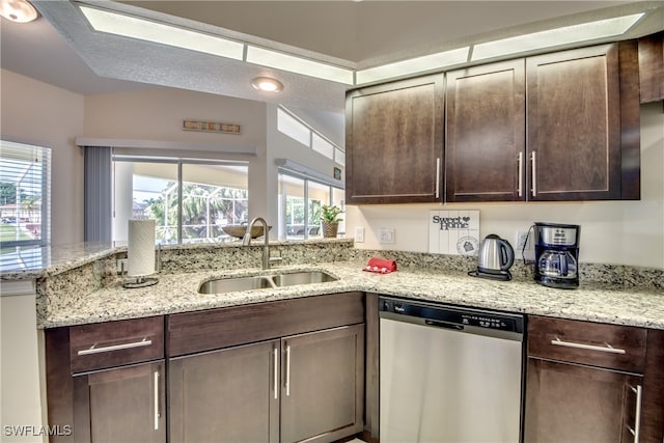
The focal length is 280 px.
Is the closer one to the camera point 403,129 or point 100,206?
point 403,129

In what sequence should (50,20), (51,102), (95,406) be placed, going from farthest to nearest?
1. (51,102)
2. (50,20)
3. (95,406)

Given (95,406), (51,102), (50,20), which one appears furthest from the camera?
(51,102)

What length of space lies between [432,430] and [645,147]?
1816mm

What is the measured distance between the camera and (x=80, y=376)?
3.38ft

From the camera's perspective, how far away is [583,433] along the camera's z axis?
111 cm

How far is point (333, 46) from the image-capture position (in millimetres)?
1532

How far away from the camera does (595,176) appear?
4.47 ft

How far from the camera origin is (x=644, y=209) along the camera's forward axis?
4.86 ft

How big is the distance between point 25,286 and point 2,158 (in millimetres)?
3626

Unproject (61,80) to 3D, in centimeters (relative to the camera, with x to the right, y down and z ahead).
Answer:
(-358, -187, 369)

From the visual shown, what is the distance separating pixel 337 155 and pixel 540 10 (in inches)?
265

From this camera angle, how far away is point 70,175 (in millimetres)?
4004

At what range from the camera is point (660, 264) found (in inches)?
57.1

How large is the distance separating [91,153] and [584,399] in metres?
5.80

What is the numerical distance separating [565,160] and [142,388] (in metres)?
2.19

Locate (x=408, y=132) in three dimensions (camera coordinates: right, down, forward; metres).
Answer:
(0.48, -0.56, 1.76)

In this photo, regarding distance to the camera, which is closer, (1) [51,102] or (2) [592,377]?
(2) [592,377]

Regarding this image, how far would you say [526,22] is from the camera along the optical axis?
1284 mm

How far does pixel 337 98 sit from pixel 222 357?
183cm

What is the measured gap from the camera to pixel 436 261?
1.95 metres

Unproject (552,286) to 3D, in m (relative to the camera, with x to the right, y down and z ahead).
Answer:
(1.16, 0.35, 1.47)
